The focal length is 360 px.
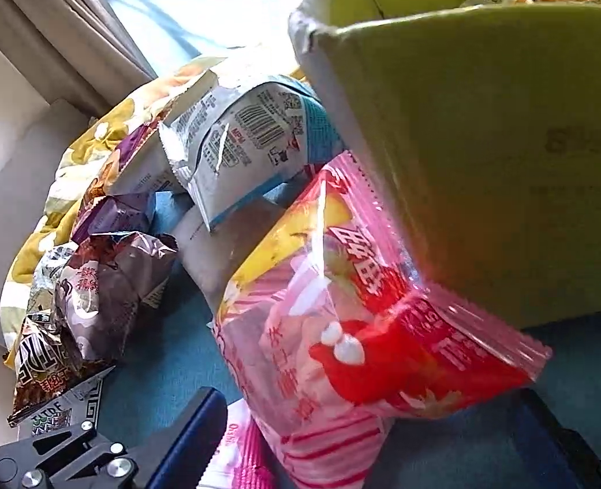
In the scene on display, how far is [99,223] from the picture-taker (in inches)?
10.10

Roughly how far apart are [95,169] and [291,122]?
1.09 meters

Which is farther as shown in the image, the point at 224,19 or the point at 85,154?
the point at 224,19

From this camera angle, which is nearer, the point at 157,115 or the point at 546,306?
the point at 546,306

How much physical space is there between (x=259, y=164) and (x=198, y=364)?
11.9 cm

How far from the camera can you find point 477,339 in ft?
0.24

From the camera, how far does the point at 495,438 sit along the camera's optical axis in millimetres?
100

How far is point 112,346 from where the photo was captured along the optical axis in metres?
0.20

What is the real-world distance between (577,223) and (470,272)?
0.03m

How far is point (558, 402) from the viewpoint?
0.09 m

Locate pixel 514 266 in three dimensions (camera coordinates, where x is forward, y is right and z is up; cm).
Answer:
(7.4, 5.1, -0.4)

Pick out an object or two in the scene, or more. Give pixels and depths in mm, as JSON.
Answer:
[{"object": "large pink striped snack bag", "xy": [358, 351], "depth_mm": 80}, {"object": "green cardboard box", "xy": [594, 160], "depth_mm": 43}]

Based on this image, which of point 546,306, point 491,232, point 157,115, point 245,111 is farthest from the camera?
point 157,115

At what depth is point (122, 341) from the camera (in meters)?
0.21

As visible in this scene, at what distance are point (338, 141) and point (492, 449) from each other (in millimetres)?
163

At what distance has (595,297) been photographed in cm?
8.0

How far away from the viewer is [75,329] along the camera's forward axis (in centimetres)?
18.0

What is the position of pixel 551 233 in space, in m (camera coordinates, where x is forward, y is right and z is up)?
(0.061, 0.052, 0.004)
